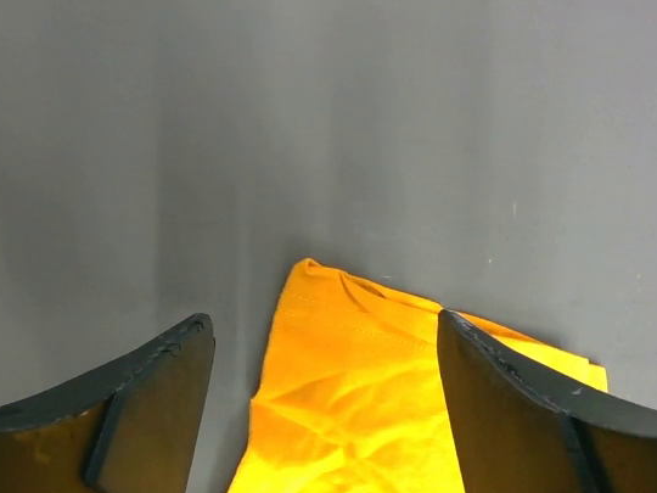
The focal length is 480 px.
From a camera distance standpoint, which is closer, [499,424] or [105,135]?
[499,424]

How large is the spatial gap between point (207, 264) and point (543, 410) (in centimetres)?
11.0

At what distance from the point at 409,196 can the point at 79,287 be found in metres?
0.114

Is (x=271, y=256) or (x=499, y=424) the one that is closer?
(x=499, y=424)

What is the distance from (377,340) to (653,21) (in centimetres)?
17.5

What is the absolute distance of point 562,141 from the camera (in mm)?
192

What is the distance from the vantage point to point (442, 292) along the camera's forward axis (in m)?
0.181

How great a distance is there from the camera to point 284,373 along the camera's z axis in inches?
6.38

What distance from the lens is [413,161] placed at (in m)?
0.173

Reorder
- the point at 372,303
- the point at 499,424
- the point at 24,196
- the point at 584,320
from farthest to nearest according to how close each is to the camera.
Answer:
the point at 584,320
the point at 372,303
the point at 24,196
the point at 499,424

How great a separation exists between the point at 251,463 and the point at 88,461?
99mm

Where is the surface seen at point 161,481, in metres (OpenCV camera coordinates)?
(-0.037, 0.051, 0.101)

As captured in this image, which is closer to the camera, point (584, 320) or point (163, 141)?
point (163, 141)

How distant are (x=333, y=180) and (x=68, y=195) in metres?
0.083

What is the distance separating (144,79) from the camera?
0.471 ft

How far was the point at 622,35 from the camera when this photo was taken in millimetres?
196

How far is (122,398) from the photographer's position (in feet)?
0.271

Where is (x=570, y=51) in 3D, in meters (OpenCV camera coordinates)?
(0.095, -0.076, 0.189)

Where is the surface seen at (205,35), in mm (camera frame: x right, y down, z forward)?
(-38, -65, 148)

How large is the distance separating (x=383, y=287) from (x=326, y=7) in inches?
3.80

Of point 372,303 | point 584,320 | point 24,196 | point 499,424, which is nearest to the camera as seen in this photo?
point 499,424

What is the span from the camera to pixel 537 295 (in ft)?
0.641

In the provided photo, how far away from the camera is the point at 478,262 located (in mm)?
185
